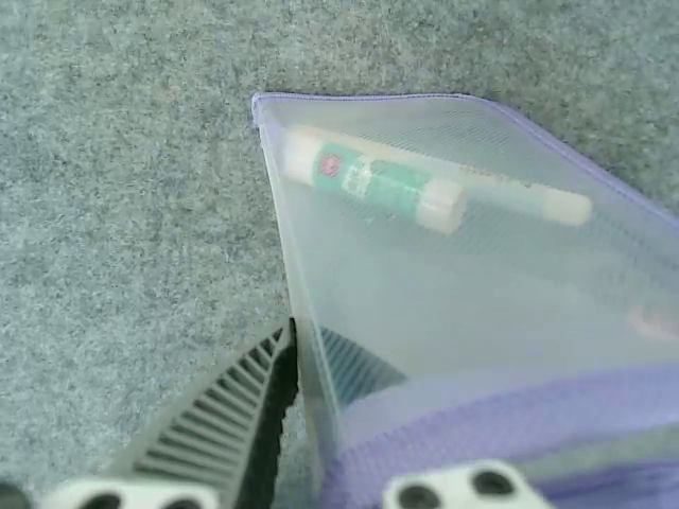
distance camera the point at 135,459 6.7 centimeters
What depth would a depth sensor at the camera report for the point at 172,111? 24.5 centimeters
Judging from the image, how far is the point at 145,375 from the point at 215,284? 5.9 centimeters
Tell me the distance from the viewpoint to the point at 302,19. 25.0 centimeters
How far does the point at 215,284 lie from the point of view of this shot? 25.0 centimeters
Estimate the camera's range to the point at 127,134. 24.4 centimeters
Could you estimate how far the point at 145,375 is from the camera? 24.9 centimeters
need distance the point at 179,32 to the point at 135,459 23.3 centimeters
